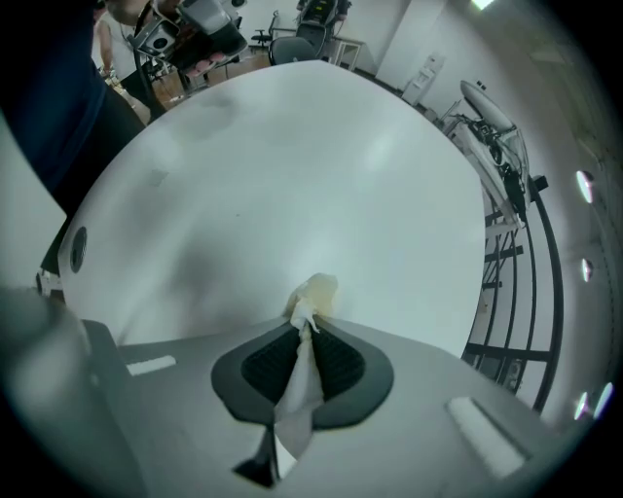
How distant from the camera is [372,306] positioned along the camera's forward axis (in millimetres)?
118

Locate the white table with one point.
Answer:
(291, 164)
